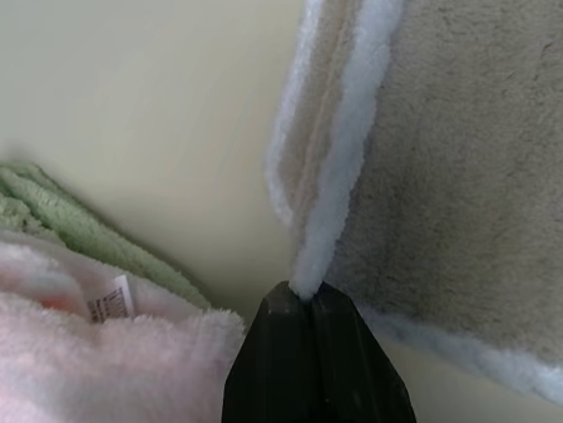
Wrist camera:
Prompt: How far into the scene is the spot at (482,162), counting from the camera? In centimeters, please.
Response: 12.7 cm

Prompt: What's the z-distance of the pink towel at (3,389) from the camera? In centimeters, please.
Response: 10.2 cm

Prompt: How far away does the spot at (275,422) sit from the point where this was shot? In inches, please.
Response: 2.8 in

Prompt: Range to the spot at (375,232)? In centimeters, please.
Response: 14.0 cm

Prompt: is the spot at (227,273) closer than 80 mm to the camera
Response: nope

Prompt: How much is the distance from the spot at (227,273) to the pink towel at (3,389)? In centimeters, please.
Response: 9.5 cm

